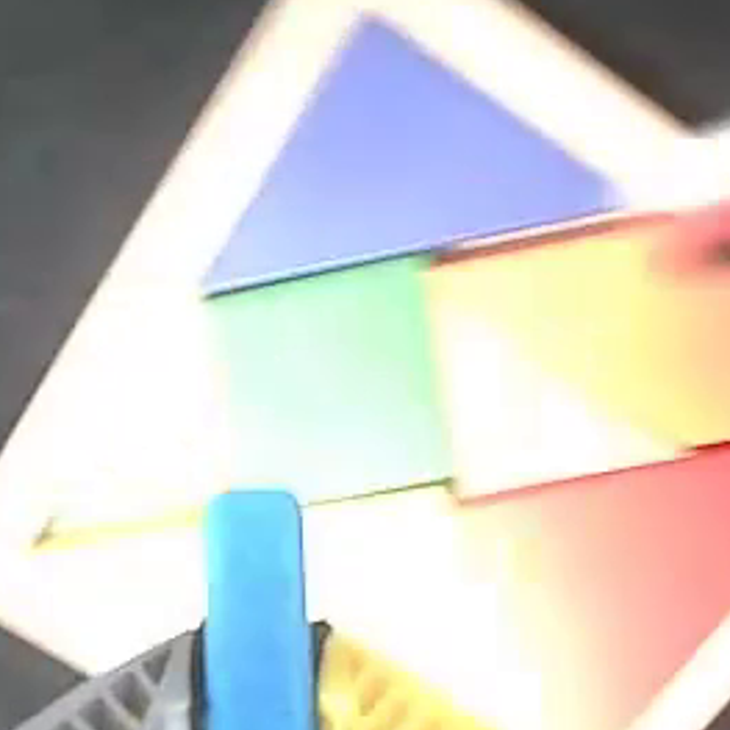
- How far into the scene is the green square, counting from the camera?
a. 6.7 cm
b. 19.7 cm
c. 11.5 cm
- b. 19.7 cm
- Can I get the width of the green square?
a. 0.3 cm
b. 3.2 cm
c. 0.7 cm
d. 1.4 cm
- b. 3.2 cm
